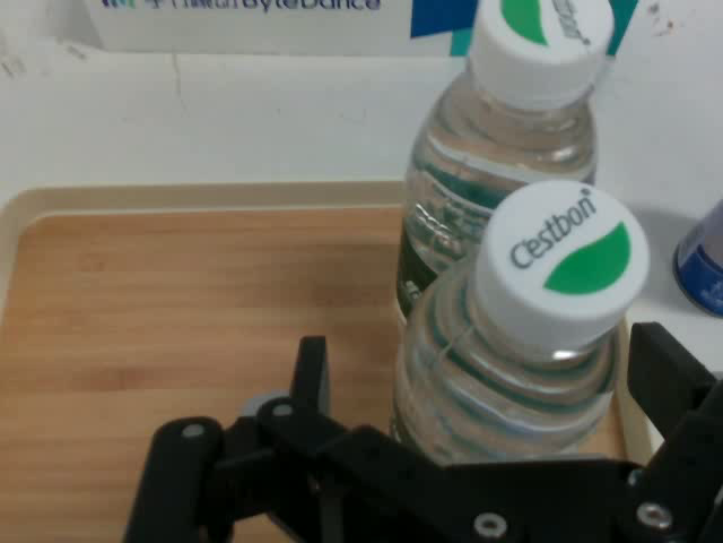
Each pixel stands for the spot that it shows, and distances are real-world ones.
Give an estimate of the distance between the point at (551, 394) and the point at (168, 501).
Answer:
My estimate is 93 millimeters.
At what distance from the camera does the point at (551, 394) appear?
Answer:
The point at (551, 394) sits about 162 millimeters away.
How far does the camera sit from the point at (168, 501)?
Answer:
It's 109 millimeters away.
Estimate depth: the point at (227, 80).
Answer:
Its depth is about 391 millimeters.
